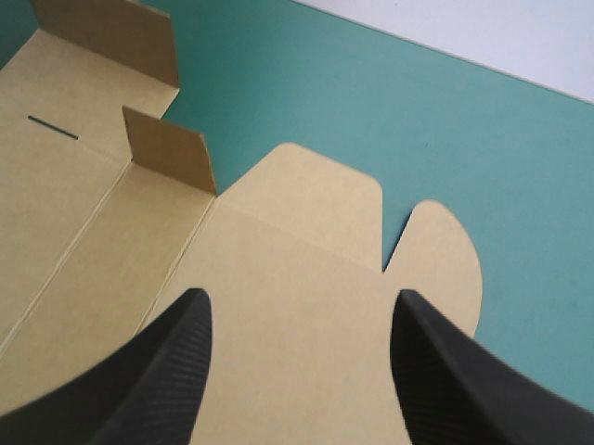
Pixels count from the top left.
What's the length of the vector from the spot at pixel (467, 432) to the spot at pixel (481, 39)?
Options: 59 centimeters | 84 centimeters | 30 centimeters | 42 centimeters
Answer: 59 centimeters
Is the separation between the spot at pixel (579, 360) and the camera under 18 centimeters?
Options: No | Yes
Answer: No
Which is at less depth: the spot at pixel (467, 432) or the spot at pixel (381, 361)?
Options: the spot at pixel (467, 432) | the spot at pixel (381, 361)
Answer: the spot at pixel (467, 432)
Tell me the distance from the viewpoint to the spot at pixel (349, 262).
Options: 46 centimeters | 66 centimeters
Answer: 46 centimeters
